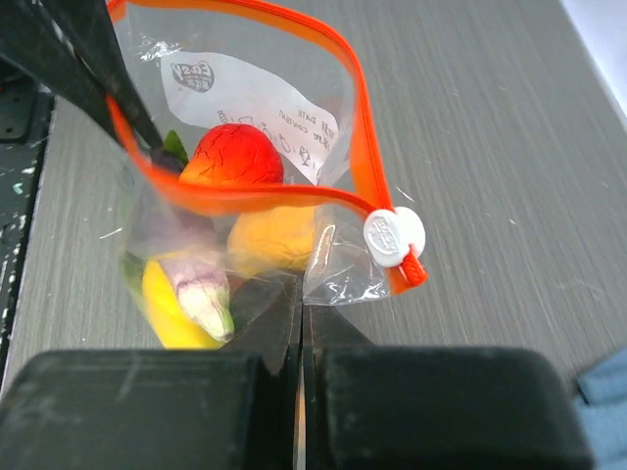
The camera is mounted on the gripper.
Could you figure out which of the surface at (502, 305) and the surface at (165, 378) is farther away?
It would be the surface at (502, 305).
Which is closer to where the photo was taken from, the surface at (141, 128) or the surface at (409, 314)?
I'd say the surface at (141, 128).
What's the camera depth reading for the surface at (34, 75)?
Approximately 11.4 cm.
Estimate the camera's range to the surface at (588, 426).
Looks like 30.5 cm.
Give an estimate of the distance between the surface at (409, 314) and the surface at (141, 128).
The distance is about 29.6 cm.
